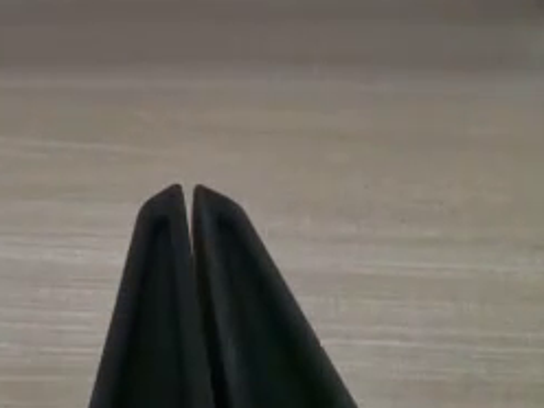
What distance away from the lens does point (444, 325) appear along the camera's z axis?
0.413m

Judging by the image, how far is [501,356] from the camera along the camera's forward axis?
1.342ft

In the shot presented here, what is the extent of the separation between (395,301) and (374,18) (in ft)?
0.751

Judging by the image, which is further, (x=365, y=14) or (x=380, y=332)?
(x=365, y=14)

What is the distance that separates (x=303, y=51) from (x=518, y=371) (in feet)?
0.824

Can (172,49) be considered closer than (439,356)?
No

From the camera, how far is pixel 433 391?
39.1cm

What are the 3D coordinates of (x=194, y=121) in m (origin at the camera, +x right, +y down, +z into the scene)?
(-0.052, -0.054, 0.471)

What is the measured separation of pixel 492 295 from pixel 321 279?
9.5 cm

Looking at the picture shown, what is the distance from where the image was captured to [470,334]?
1.357 feet

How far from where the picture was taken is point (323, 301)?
1.346ft

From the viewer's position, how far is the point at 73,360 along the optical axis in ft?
1.202

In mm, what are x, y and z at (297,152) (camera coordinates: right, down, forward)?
(14, -32, 468)

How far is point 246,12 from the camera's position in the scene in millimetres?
539

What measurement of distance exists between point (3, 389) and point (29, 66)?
0.772 ft

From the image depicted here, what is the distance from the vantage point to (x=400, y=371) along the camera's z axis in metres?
0.394

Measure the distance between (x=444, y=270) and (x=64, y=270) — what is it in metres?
0.216

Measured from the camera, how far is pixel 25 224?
40.9 centimetres

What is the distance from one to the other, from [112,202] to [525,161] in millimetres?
259

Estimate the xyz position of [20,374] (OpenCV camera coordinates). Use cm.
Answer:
(-13.1, 8.9, 35.7)
